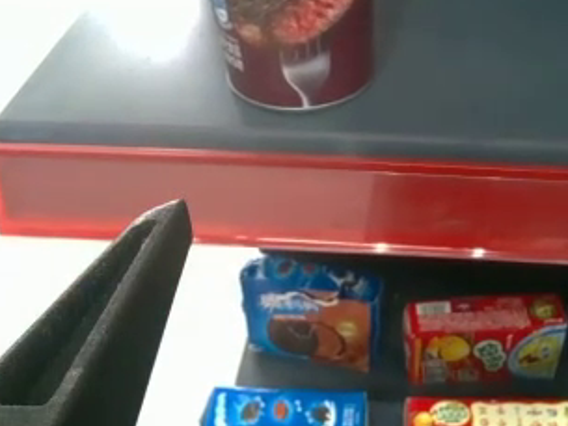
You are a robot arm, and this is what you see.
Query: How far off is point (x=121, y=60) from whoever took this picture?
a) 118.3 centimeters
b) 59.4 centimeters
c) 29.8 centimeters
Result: c
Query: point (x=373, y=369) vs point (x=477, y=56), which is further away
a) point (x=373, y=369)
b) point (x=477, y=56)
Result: a
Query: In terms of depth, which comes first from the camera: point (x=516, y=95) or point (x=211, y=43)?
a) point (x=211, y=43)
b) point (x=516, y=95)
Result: b
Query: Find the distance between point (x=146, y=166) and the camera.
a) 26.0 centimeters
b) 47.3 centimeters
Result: a
